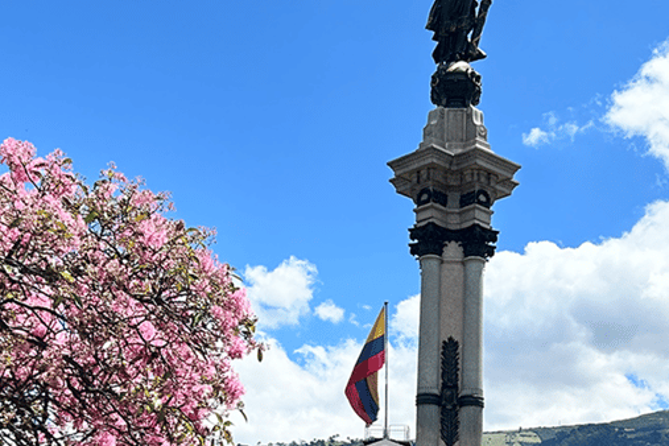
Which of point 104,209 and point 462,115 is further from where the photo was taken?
point 462,115

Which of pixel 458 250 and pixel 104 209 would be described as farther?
pixel 458 250

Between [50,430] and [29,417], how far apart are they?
0.41m

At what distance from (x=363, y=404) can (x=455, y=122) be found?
15332 millimetres

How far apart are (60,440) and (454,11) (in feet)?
36.9

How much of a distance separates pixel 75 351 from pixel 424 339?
8.96m

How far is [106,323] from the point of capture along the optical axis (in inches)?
296

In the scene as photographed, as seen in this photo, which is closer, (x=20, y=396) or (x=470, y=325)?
(x=20, y=396)

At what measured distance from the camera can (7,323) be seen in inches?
303

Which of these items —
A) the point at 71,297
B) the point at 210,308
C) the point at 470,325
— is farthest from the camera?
the point at 470,325

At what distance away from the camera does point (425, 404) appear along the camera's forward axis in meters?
16.1

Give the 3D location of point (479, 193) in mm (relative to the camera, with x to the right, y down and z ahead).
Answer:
(2257, -462, 16804)

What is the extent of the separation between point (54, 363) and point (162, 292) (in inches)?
35.6

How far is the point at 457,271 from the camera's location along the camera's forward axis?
54.6ft

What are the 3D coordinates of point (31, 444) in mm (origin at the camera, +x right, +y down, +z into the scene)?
(-2266, 1652, 8256)

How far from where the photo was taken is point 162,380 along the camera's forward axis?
313 inches

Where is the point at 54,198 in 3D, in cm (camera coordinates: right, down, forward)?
(-197, -17, 776)

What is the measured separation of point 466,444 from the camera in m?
15.8

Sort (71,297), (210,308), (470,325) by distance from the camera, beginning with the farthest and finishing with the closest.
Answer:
1. (470,325)
2. (210,308)
3. (71,297)

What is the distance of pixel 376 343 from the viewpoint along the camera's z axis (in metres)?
30.7

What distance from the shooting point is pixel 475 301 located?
53.8 ft

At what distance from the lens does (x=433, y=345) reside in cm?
1626

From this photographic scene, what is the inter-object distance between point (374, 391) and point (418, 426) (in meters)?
14.9
